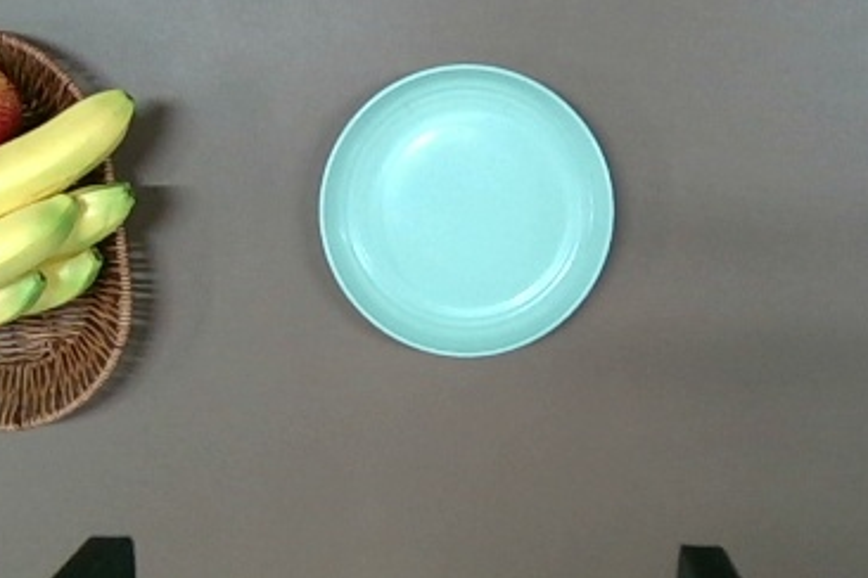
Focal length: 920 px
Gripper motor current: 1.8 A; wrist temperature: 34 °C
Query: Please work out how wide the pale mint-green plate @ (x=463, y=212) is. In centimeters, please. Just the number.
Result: 20.1
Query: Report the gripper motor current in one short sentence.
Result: The gripper motor current is 1.8 A.
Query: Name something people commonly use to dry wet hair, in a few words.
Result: A towel or hair dryer.
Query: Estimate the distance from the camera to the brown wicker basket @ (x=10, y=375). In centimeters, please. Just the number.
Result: 65.7
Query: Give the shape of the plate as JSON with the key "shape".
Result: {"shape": "round"}
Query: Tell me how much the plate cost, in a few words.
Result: Can't tell from the photo.
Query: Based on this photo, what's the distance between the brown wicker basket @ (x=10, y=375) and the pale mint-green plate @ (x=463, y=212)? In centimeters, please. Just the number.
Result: 34.6
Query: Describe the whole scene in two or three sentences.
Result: An empty light turquoise plate sits on a plain grey surface. To its left, partly out of view, is a brown woven basket holding yellow-green bananas and something red. Two dark gripper tips show at the bottom edge.
